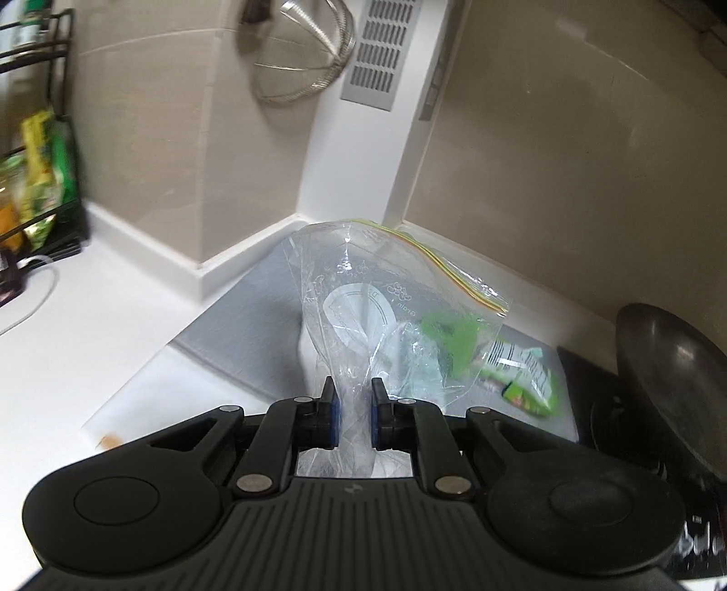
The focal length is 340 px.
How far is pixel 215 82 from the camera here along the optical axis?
25.8 cm

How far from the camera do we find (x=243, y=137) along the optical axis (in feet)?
1.117

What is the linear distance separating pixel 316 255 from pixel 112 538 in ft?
0.526

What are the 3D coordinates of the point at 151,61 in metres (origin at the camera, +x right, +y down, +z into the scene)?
(-0.234, -0.278, 0.256)

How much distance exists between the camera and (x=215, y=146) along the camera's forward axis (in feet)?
1.017

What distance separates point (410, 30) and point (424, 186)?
298 millimetres

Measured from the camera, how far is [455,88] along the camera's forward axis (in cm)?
47.5

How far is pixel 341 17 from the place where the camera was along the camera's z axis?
28.6 cm

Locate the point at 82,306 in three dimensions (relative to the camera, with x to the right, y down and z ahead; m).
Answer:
(-0.370, 0.003, 0.343)

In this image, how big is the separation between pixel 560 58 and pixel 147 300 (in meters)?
0.737

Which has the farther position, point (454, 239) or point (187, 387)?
point (454, 239)

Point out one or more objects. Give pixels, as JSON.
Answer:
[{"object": "wire strainer", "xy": [304, 50]}, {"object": "clear zip bag", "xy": [391, 295]}]

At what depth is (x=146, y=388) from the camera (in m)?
0.280

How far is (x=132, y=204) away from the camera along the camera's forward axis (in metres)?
0.380

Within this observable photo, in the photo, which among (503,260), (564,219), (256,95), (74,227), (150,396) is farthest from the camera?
(503,260)

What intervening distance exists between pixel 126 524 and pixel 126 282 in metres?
0.468

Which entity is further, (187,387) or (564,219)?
(564,219)

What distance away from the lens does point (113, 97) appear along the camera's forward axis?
0.299 meters
